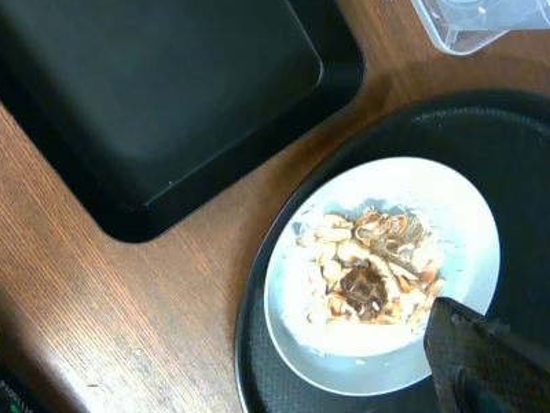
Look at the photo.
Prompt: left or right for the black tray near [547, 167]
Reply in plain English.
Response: Horizontally, the black tray near [547, 167] is offset from the gripper to the right.

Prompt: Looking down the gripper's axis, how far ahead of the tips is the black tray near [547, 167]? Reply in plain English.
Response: The forward offset of the black tray near [547, 167] from the gripper's fingertips along the gripper's axis is 0.249m.

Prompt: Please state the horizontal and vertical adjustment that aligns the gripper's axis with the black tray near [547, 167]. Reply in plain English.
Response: Aligning the claw with the black tray near [547, 167] in the gripper's own frame takes 0.267m right and 0.085m down.

